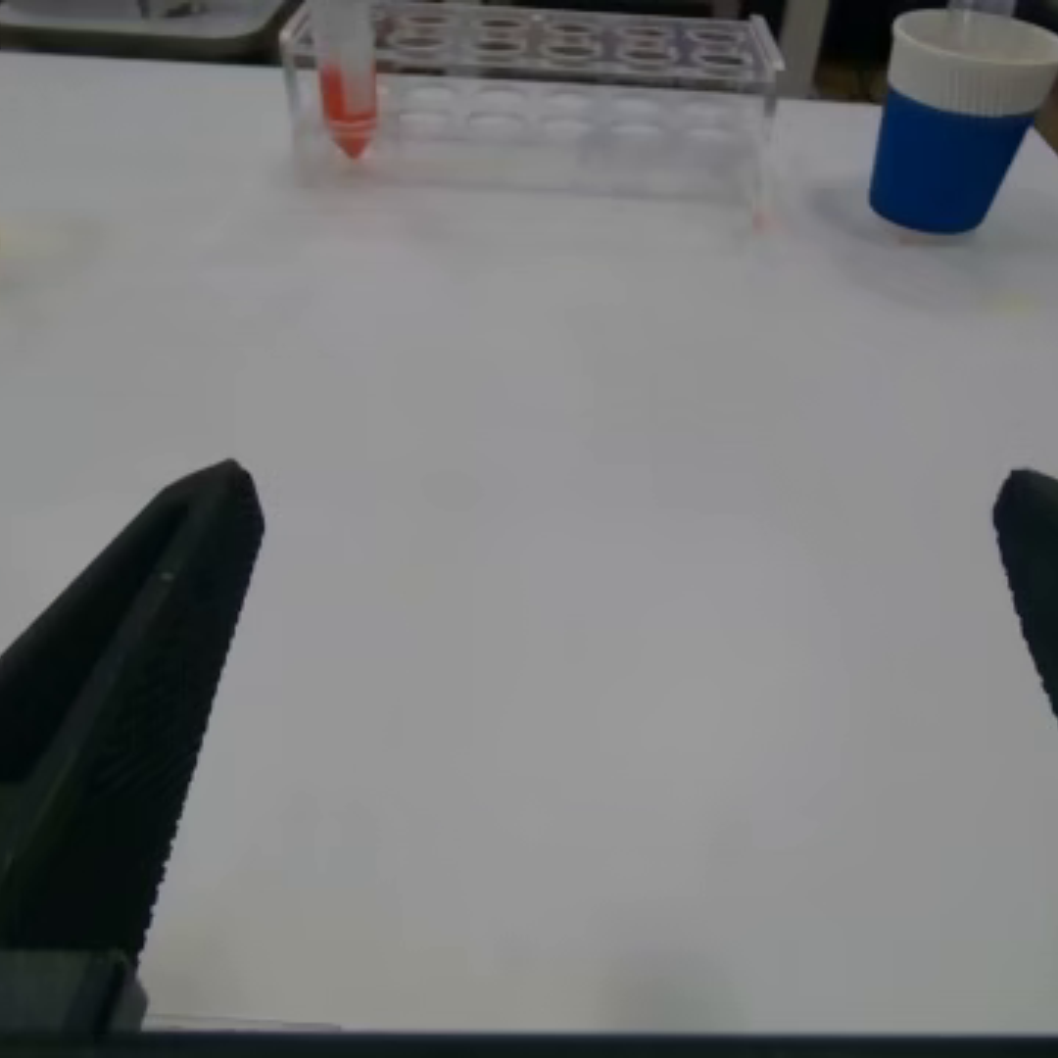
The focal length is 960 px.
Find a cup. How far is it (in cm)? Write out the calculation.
Location: (971, 101)
Opposite edges: (881, 112), (1024, 133)
Size in pixels = sqrt((1024 - 881)**2 + (133 - 112)**2) = 145 px
True size ~ 6.5 cm
Depth = focal length * true size / size in pixels = 960 * 6.5 / 145 = 43.0 cm
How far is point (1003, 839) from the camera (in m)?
0.25
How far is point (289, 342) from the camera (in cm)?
39.4
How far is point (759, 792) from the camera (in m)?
0.26
